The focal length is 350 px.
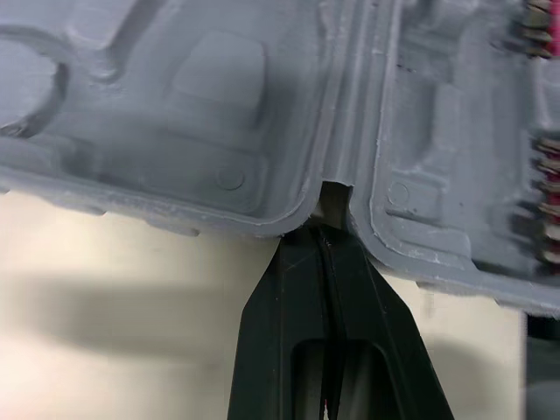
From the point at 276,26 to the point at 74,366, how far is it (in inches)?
4.51

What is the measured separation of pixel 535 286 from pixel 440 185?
0.123 ft

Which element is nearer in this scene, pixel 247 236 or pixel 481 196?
pixel 247 236

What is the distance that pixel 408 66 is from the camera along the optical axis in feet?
0.379

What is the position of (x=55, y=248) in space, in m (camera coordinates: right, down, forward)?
(-0.057, 0.010, 0.086)

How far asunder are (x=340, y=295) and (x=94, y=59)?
0.093m

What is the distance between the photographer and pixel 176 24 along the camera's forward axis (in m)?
0.109

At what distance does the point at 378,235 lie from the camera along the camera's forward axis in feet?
0.265

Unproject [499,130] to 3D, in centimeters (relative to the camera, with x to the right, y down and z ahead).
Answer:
(7.5, -2.7, 11.8)

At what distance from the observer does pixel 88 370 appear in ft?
0.266

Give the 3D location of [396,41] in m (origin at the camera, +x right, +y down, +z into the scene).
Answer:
(0.034, -0.050, 0.101)

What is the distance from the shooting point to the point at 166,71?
0.103m

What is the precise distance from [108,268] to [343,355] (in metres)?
0.063

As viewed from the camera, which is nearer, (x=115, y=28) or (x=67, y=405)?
(x=67, y=405)

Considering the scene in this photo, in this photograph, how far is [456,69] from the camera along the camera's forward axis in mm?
123

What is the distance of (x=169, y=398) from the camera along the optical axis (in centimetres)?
8.2

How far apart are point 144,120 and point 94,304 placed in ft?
0.167

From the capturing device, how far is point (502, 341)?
100mm

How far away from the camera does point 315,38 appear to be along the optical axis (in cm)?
11.4

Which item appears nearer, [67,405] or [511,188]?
[67,405]
